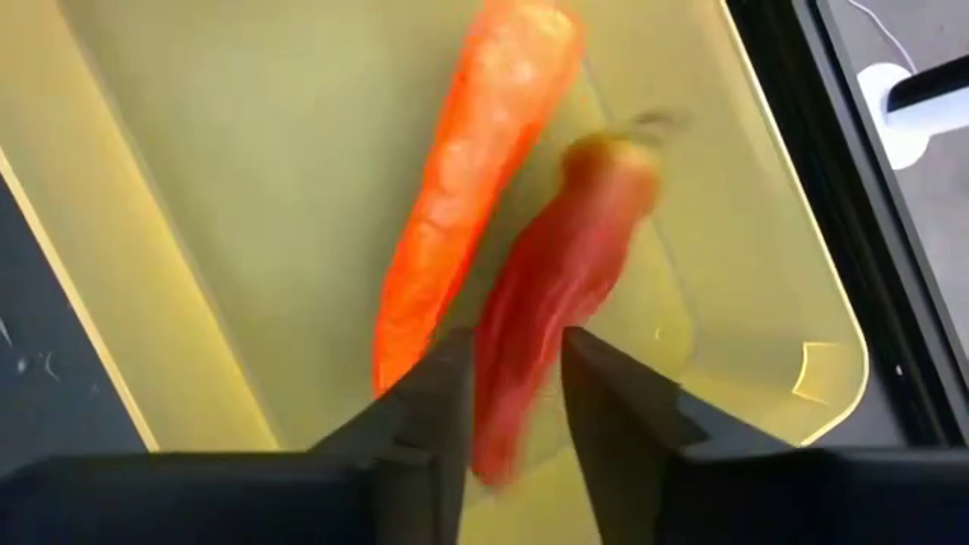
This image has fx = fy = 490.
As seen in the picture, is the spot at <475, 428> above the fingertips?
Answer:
no
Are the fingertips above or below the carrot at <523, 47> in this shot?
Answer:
below
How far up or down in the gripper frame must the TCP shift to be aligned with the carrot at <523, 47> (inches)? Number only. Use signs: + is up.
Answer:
2.6
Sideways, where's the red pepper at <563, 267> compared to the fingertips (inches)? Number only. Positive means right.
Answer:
0.6
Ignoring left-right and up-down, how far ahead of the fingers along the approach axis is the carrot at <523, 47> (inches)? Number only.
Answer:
3.2
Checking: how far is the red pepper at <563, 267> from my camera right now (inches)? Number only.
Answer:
6.2
